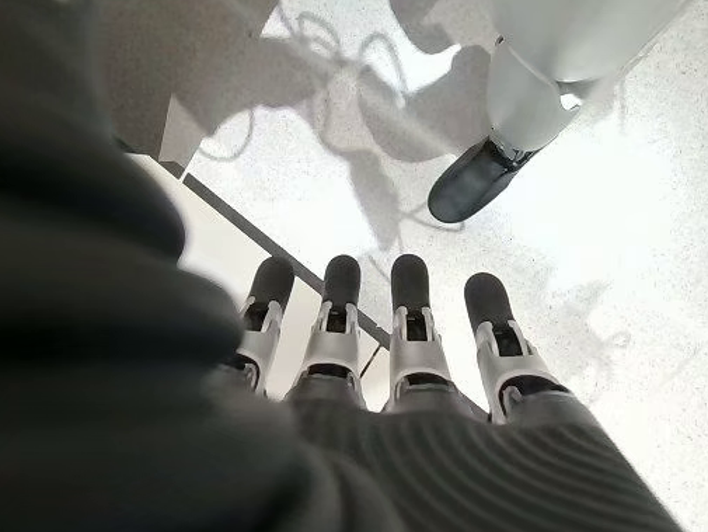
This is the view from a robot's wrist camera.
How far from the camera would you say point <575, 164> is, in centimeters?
Close to 49.1 cm.
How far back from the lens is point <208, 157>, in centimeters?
The depth is 61.7 cm.
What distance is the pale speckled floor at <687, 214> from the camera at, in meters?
Maybe 0.470 m.
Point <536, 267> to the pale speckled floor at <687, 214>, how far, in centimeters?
approx 16.2 cm
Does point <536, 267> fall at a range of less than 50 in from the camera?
Yes.
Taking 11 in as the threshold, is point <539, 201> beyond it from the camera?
Yes.
